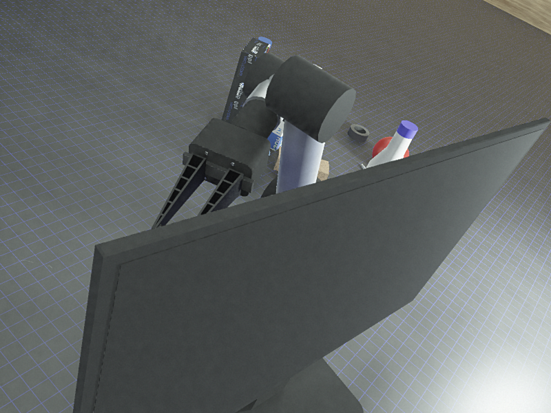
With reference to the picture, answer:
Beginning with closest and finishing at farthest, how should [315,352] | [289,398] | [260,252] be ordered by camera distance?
[260,252] < [315,352] < [289,398]

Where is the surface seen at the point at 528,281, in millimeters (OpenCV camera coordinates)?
(513, 153, 1003)

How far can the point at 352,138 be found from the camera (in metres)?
1.226

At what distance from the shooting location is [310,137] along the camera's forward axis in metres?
0.603

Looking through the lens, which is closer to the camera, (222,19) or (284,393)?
(284,393)

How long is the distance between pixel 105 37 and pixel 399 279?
98.2cm

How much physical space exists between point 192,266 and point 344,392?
0.468 metres

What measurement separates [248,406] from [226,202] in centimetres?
25.1

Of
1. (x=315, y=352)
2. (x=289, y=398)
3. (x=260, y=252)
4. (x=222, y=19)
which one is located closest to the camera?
(x=260, y=252)

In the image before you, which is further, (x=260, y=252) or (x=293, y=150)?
(x=293, y=150)

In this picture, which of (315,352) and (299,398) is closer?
(315,352)

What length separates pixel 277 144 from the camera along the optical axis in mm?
1057

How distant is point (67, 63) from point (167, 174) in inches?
15.63

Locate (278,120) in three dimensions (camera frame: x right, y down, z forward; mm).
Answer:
(4, -115, 663)

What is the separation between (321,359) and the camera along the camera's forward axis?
0.683 m

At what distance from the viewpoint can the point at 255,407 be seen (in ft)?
1.964

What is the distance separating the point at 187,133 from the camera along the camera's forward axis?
1.013 metres

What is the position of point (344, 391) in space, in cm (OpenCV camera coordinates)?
(9.1, 24.5, 65.6)

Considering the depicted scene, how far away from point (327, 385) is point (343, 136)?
0.705 meters

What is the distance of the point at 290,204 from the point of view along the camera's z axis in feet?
0.937

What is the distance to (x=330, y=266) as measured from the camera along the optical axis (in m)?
0.400

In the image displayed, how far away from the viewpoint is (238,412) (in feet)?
1.927

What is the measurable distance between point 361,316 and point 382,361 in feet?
0.580
